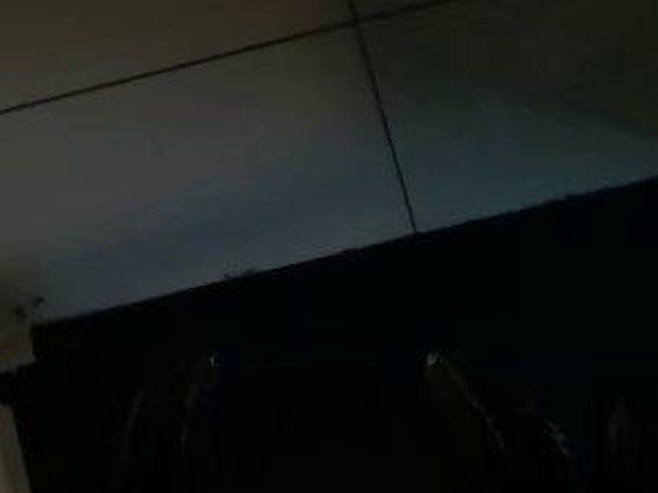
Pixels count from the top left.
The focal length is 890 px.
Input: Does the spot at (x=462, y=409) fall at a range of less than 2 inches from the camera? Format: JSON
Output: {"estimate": false}
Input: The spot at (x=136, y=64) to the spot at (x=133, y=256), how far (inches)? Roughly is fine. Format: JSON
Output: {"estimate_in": 4}
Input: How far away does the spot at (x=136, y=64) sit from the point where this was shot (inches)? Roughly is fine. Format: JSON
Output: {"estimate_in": 19}
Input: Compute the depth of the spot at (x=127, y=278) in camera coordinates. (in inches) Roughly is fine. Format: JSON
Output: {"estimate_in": 18}
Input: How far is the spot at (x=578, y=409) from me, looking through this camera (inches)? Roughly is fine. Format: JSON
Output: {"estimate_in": 19}
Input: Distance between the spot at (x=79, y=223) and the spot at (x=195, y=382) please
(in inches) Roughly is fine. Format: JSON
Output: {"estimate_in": 16}
